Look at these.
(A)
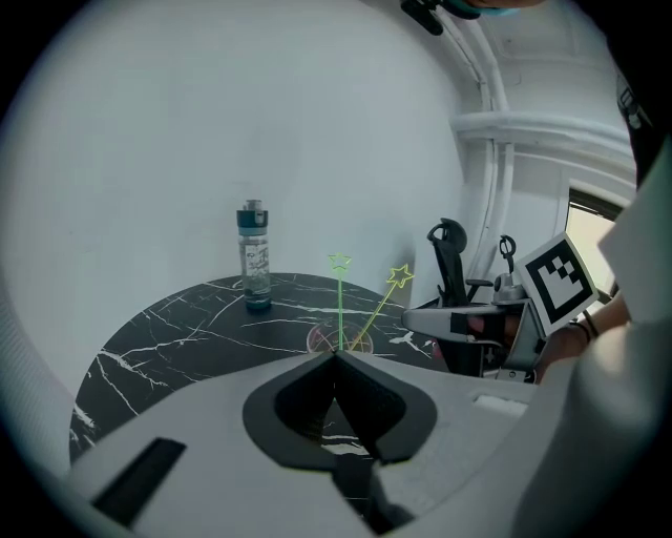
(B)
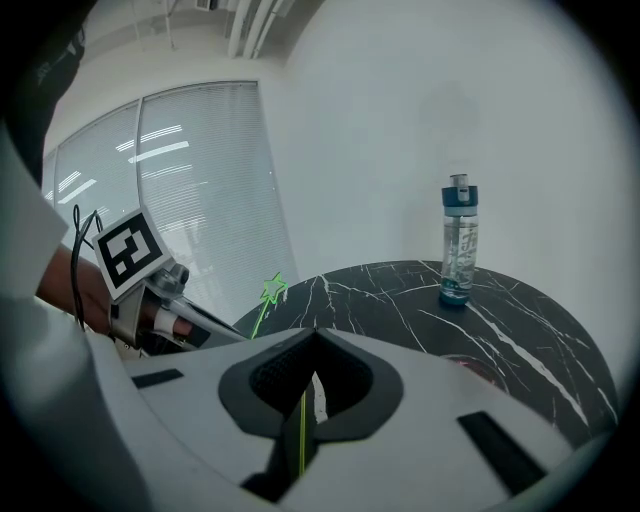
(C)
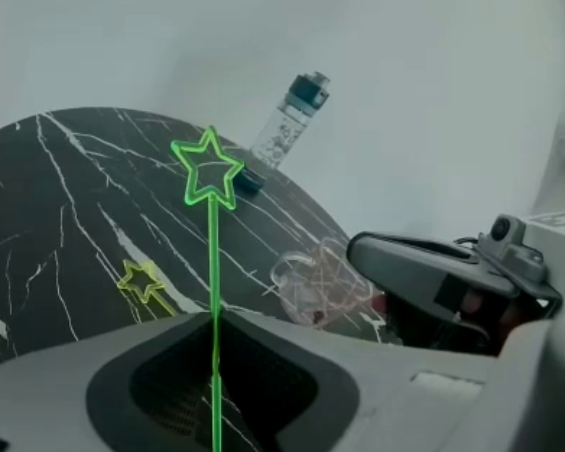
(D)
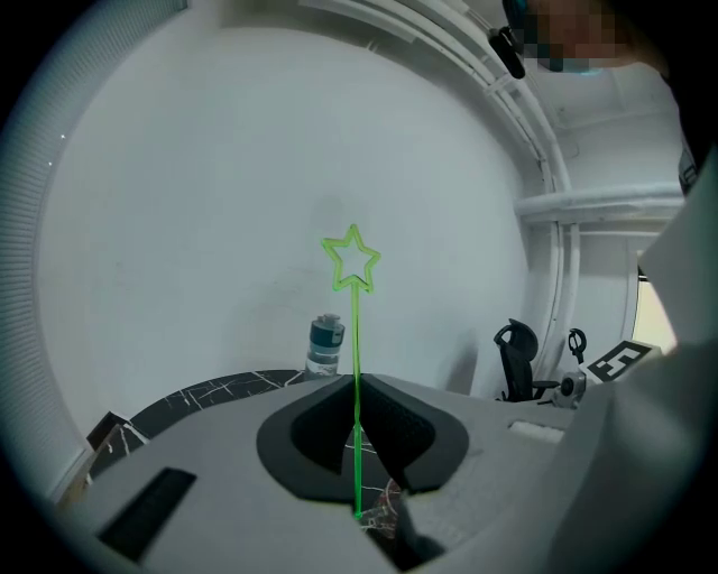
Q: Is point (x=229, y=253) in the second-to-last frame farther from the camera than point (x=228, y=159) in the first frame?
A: no
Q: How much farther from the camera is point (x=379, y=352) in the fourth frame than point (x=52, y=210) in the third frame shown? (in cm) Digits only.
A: 62.6
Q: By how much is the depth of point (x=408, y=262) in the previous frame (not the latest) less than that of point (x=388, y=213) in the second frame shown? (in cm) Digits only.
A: 52.3
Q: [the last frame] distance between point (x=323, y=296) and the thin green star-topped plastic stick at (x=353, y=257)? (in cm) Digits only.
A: 19.2
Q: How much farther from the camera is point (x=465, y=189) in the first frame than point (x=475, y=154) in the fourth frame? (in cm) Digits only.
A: 49.9
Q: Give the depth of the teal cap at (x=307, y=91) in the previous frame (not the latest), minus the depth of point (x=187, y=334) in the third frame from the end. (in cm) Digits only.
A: 24.9
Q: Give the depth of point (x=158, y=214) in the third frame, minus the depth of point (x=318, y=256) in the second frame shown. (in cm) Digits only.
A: -91.0
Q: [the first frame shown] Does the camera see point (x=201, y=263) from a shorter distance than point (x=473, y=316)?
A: no
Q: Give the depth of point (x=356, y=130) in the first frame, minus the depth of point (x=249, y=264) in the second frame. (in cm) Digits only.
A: -57.6
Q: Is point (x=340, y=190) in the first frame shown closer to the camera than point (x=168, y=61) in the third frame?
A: no
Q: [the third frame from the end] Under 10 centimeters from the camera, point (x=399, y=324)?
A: no
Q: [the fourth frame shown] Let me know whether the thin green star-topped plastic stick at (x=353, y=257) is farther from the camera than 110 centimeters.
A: no
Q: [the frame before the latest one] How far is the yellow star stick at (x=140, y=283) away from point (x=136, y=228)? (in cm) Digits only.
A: 6.9
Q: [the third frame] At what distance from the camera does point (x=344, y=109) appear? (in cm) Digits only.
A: 70.9
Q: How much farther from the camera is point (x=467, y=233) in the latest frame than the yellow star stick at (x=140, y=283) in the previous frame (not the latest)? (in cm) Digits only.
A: 73.9
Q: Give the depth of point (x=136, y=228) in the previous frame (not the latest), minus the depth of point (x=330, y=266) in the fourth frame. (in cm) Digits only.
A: -43.4
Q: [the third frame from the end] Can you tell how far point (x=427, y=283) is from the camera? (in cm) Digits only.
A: 35.9
